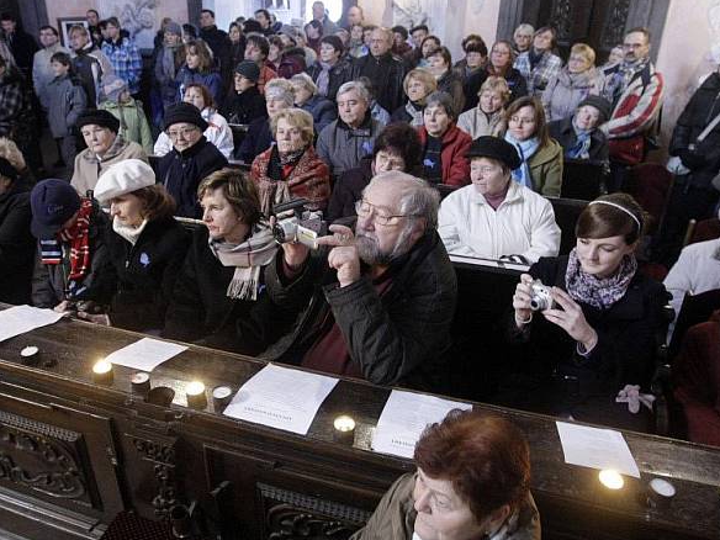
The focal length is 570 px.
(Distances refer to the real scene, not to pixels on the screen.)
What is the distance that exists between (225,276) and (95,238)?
0.82m

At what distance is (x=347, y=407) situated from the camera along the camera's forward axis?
1.69 m

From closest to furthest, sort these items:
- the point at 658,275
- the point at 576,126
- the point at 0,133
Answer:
the point at 658,275 < the point at 576,126 < the point at 0,133

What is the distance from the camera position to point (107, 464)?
76.1 inches

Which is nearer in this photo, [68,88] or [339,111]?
[339,111]

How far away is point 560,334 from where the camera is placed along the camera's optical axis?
2.53 meters

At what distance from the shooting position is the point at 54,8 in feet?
32.9

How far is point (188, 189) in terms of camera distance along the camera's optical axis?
157 inches

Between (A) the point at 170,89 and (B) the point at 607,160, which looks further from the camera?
(A) the point at 170,89

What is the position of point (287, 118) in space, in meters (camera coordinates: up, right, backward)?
(1.04, -0.50, -3.89)

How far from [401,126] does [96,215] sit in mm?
1862

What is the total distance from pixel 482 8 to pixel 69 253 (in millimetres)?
8723

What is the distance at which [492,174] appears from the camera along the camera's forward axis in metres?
3.22

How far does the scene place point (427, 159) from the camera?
4.36 meters

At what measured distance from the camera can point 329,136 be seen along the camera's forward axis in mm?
4614

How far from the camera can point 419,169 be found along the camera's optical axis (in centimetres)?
376

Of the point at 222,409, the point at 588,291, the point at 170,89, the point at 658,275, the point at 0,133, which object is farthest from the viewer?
the point at 170,89

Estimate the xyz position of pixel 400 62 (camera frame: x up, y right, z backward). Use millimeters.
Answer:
(2530, 475, -7000)

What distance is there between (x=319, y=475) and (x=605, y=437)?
0.80 meters

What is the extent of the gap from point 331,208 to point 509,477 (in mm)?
2949

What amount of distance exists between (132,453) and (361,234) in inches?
42.6

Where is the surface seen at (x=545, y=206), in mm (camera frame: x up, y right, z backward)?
(353, 1020, -3260)

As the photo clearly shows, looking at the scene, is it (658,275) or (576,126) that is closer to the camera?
(658,275)
